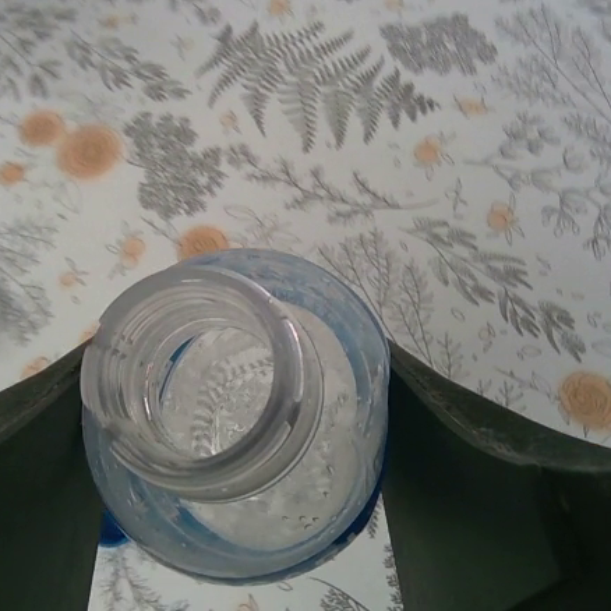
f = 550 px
**Question:** For a two-finger grasp, how wide is the bottle at (235, 370)? [millimeters]
**Answer:** The width of the bottle at (235, 370) is 62 mm.

